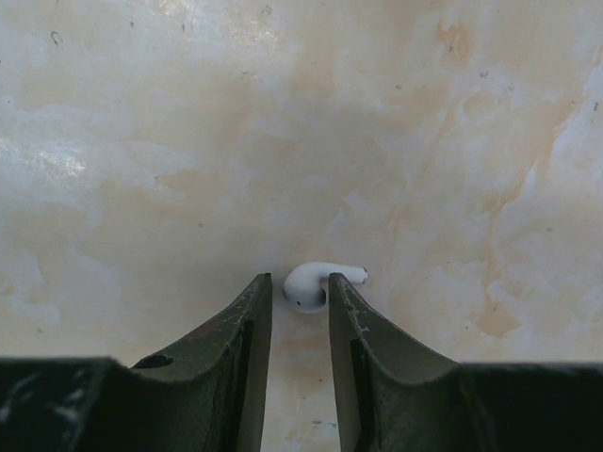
Q1. Which sits closer to the camera, pixel (375,334) or pixel (315,203), in this frame?
[A] pixel (315,203)
[B] pixel (375,334)
A1. B

Q2. the depth at pixel (73,397)?
[A] 3 centimetres
[B] 7 centimetres
A2. A

Q3. Relative to the camera, is pixel (56,62) nearer than pixel (219,343)?
[A] No
[B] Yes
A3. A

Q4. Estimate the camera's range to pixel (556,68).
[A] 8 centimetres
[B] 14 centimetres
A4. B

Q5. What is the depth value of pixel (427,183)?
[A] 29 centimetres
[B] 15 centimetres
A5. B

